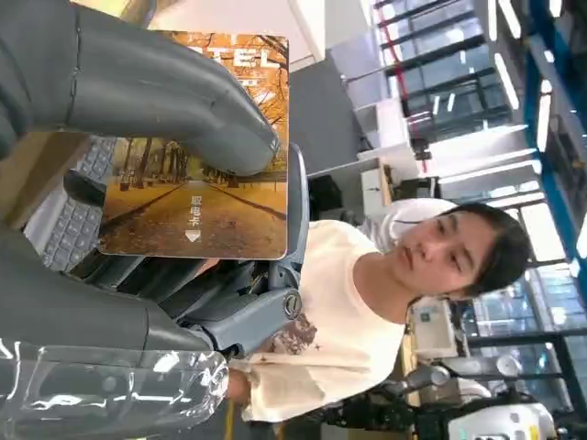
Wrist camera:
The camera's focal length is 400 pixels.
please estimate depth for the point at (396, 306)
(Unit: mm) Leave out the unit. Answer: 778
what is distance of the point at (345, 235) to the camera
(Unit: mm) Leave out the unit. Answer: 876
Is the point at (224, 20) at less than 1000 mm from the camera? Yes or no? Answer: Yes.
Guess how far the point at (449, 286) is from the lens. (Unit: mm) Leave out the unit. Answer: 710
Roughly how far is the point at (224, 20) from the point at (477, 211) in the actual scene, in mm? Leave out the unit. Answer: 540
